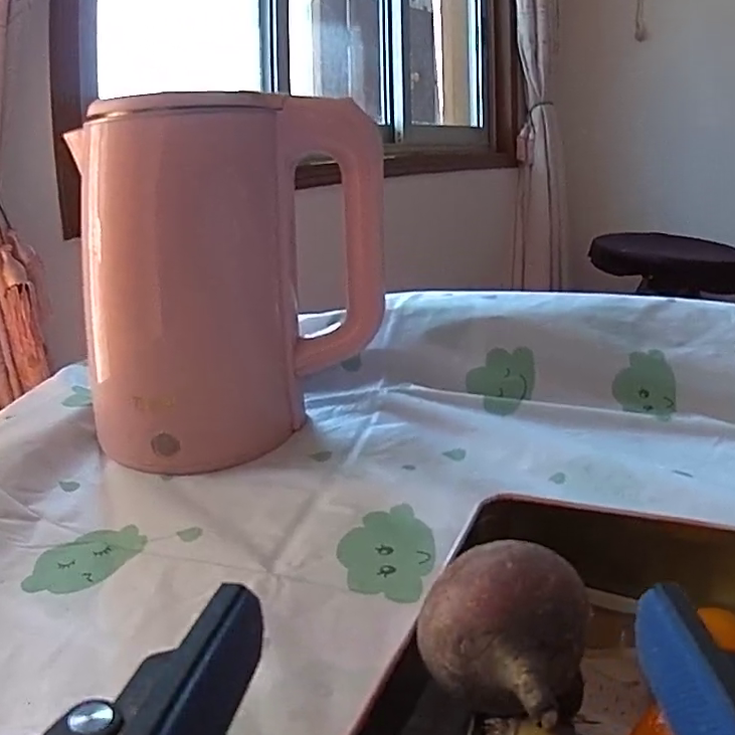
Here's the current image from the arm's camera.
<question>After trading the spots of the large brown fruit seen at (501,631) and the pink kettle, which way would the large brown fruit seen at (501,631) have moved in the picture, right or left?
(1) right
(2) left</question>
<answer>(2) left</answer>
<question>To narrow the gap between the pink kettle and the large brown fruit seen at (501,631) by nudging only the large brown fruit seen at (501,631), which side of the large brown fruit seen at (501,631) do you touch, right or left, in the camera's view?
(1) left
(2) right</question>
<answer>(2) right</answer>
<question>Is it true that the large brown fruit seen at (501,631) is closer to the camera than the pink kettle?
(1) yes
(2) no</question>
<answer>(1) yes</answer>
